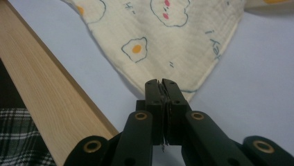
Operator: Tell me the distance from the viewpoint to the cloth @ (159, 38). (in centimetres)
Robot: The cloth @ (159, 38) sits about 16 centimetres away.
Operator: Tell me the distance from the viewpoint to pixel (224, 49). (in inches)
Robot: About 6 inches from the camera.
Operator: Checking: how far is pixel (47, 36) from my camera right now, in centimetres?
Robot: Maybe 19 centimetres.
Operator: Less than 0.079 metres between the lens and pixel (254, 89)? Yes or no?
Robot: no
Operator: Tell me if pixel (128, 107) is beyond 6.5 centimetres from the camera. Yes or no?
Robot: yes
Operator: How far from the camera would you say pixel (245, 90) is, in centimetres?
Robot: Close to 14 centimetres.
